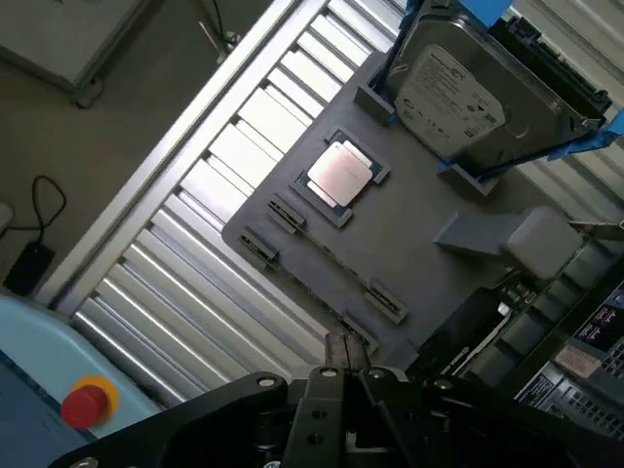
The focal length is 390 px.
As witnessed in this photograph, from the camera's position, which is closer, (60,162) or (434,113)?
(434,113)

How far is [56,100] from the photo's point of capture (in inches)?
46.54

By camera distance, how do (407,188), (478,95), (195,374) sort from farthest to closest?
(195,374), (407,188), (478,95)

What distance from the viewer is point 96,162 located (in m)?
1.187

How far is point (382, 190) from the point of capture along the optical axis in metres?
0.324

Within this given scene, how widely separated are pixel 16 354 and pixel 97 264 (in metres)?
0.090

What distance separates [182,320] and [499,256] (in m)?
0.262

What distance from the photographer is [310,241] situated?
0.327 m

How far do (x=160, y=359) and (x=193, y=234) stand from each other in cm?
11.7

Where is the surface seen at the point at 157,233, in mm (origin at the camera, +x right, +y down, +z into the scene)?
(-138, -5, 344)

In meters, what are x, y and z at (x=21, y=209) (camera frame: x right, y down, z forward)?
(-0.916, -0.093, 1.201)

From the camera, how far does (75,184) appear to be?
1193 mm

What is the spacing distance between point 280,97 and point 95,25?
3.341 feet

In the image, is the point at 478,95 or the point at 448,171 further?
the point at 448,171

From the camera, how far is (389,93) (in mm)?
285

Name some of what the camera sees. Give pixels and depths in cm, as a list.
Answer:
- ram (335, 257): 32.2 cm
- CPU (339, 175): 30.9 cm
- grey holder (409, 233): 32.4 cm

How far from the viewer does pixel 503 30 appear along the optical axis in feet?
0.564

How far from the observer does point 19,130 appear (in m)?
1.191
